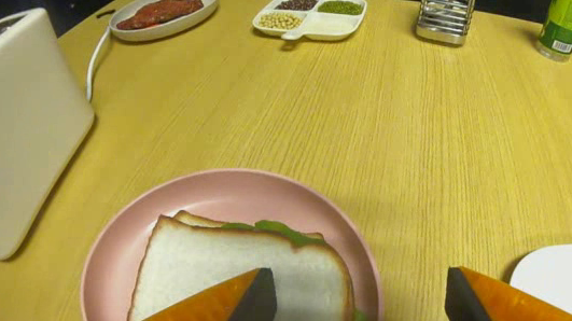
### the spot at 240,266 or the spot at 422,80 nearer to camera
the spot at 240,266

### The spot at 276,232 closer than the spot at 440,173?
yes

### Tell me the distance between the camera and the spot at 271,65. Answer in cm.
41.8 centimetres

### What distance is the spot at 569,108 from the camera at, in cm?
31.8 centimetres

